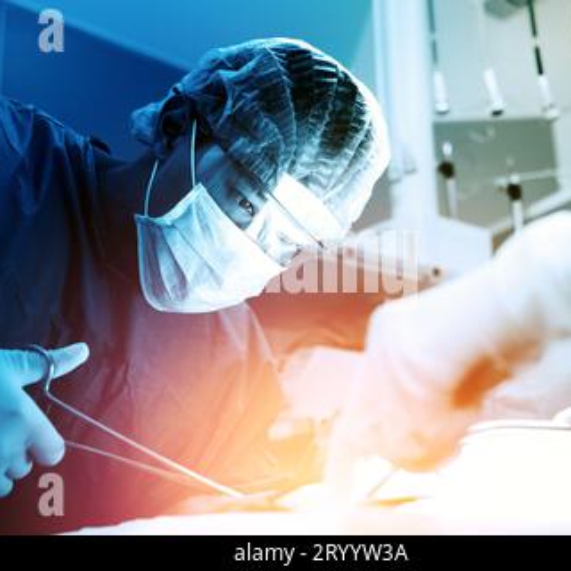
Query: What is the depth separation between the white surgical glove at (463, 347) and the surgical cap at (284, 120), the farther of the two?
Result: 14.8 centimeters
Query: distance from camera to point (457, 395)?
Result: 55.8 centimeters
Query: Need depth of the face mask at (198, 256) from the camera.
Result: 69.1 centimeters
Query: How far from the camera would you say point (232, 402) is?
Result: 78.7 centimeters
Query: Please tell me the depth of point (111, 132) as seen from the camera.
Result: 78.7 centimeters
Query: Point (534, 391) — depth?
Result: 68.7 centimeters
